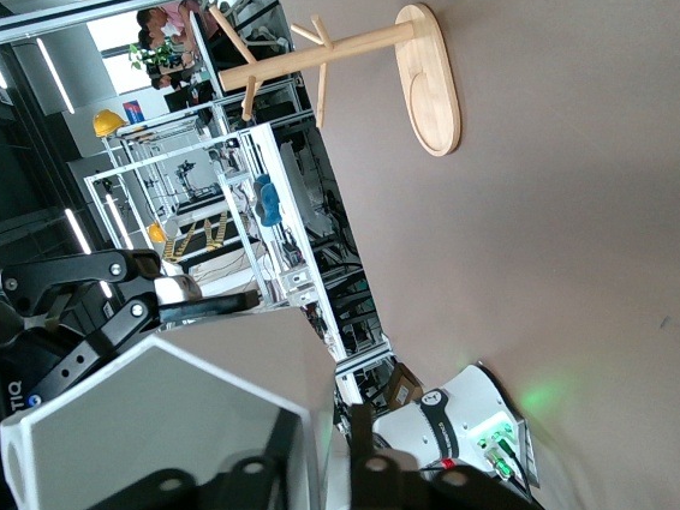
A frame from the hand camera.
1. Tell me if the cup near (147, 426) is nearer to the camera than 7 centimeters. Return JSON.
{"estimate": false}
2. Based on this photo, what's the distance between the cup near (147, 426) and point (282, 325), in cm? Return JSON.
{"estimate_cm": 6.4}
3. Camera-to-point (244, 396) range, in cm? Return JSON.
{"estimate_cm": 18.0}
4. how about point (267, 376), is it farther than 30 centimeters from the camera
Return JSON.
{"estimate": false}
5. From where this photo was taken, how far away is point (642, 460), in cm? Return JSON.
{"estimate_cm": 57.0}
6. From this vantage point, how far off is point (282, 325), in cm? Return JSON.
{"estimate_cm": 20.1}
